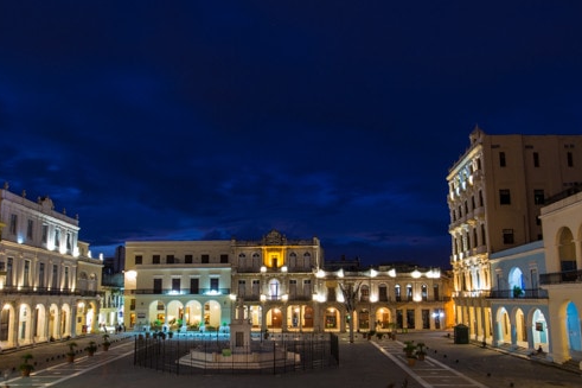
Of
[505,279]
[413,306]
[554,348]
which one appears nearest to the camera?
[554,348]

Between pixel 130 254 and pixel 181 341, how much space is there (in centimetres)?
2153

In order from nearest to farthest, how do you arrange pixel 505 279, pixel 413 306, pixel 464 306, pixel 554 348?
pixel 554 348, pixel 505 279, pixel 464 306, pixel 413 306

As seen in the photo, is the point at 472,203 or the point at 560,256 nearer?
the point at 560,256

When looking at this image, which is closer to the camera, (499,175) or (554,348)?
(554,348)

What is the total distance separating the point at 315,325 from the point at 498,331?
24.1m

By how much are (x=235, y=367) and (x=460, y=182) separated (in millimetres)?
33448

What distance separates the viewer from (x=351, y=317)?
162 feet

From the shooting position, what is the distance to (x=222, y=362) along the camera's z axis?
30.8 m

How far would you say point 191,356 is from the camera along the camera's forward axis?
33.2 m

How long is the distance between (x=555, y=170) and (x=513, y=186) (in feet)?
14.3

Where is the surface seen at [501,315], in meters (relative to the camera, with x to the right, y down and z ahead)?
(19.36, 11.25, 43.39)

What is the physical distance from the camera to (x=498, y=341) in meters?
42.4

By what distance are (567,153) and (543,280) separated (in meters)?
18.8

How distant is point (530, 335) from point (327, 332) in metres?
26.6

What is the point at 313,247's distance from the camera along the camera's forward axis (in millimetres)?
63919

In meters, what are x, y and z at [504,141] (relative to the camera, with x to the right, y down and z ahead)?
(20.05, -4.71, 46.13)

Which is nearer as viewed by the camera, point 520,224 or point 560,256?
point 560,256

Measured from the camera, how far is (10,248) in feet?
134

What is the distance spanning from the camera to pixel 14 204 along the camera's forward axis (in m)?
41.9

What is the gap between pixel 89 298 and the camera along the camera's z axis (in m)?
54.4

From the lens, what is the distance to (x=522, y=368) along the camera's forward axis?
30833mm

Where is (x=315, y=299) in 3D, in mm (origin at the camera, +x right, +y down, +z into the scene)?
(3225, 14015, 61079)
